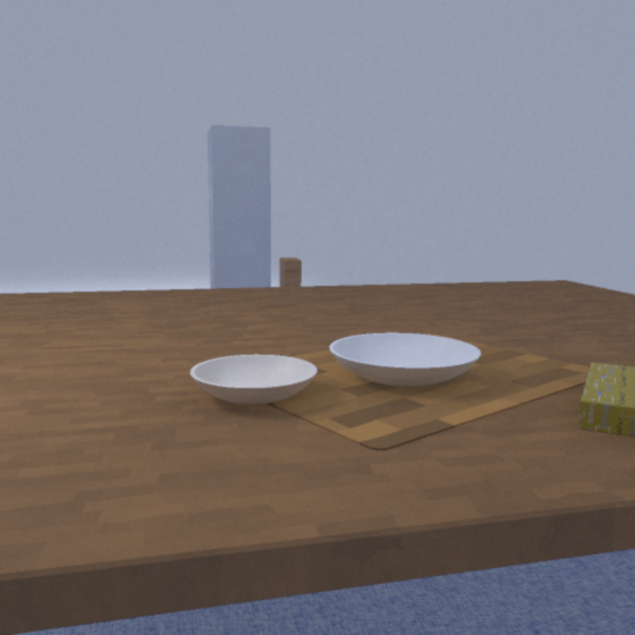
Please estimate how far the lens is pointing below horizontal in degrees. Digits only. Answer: 11
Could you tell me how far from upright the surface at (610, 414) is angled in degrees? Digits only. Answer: 0
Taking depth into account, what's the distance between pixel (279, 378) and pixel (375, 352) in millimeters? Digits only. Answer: 113
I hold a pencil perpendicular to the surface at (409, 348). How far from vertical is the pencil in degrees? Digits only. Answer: 41
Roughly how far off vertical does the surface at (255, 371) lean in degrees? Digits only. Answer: 50
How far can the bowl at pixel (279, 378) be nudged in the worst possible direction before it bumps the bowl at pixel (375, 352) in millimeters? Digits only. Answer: 23
